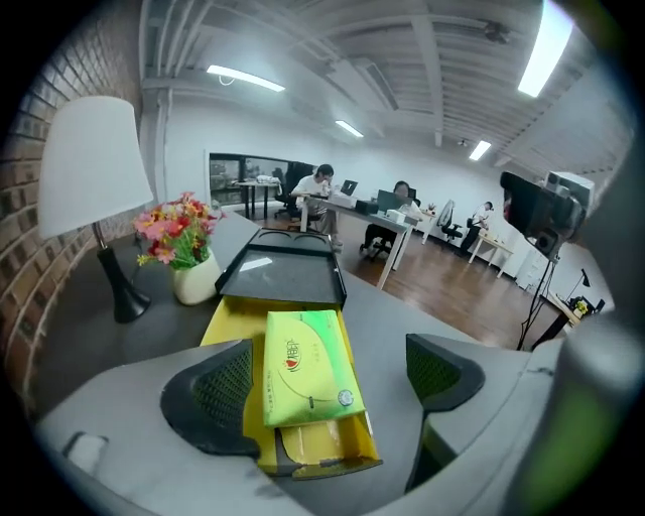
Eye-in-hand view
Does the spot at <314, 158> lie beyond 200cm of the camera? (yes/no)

yes

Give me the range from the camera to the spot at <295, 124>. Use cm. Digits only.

316.4

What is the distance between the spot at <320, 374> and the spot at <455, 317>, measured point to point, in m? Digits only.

1.962

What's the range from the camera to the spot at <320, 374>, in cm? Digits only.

12.5

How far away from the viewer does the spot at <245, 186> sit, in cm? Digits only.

261.2

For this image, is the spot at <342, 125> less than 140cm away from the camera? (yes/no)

no

